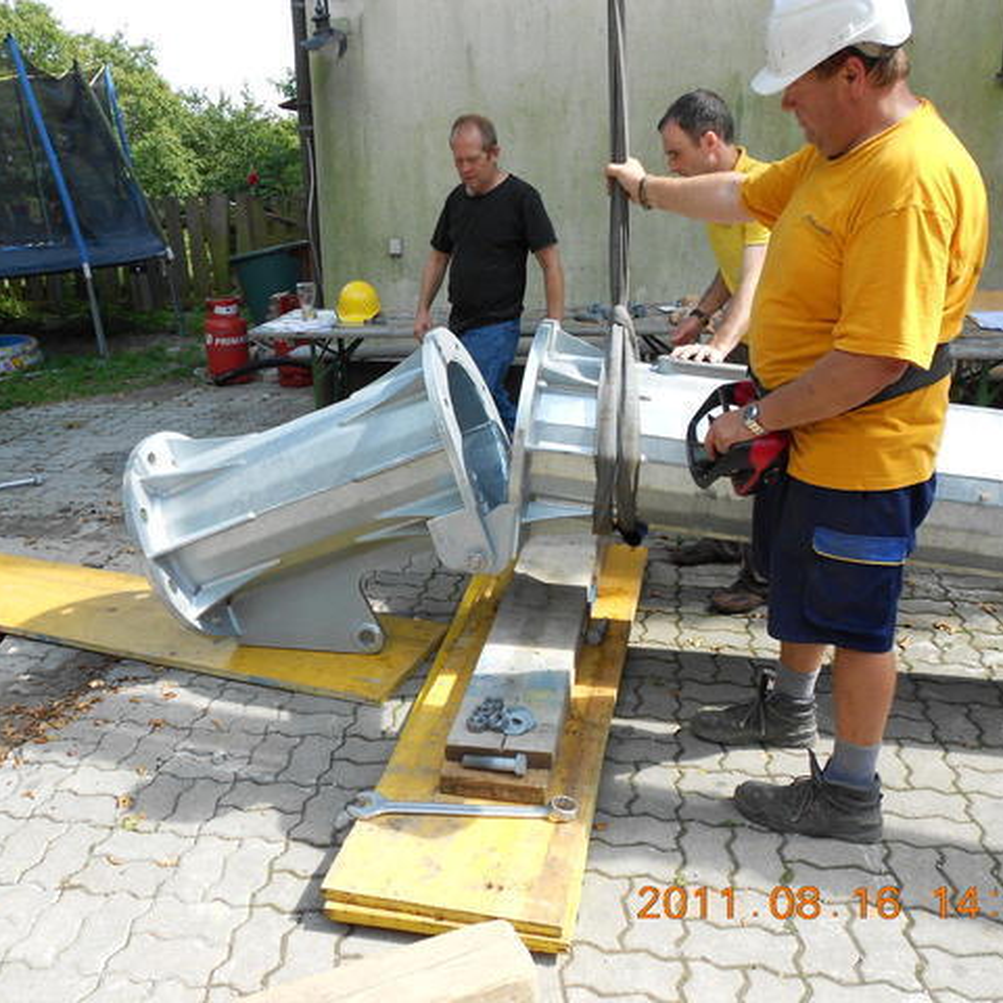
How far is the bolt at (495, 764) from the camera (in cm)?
236.2
